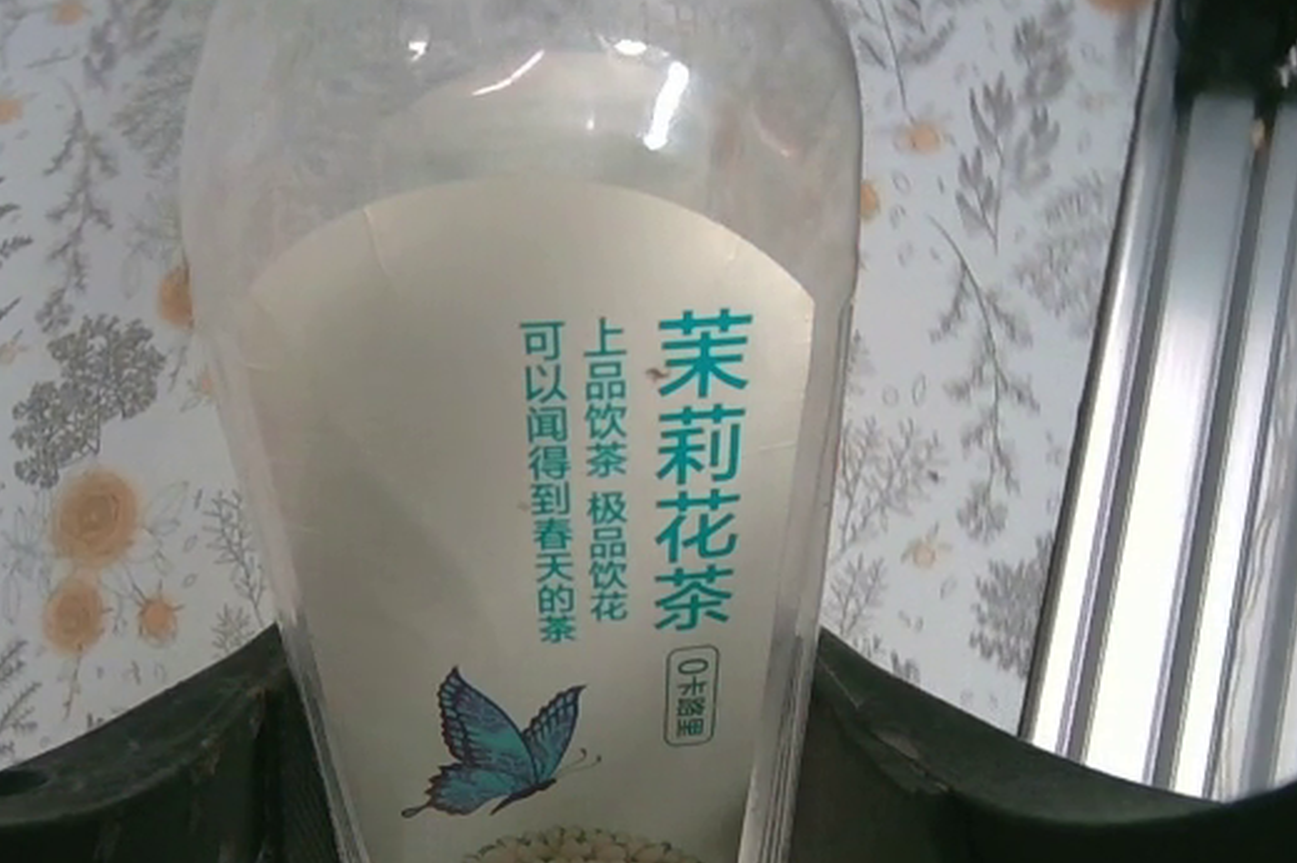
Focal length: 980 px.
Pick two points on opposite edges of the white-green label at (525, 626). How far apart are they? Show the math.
Physical size ≈ 4.2 cm
Edges: (300, 599), (768, 656)
Apparent size = √((768 - 300)² + (656 - 599)²) = 471 px
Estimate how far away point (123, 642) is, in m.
0.407
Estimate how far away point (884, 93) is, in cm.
40.4
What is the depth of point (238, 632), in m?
0.400
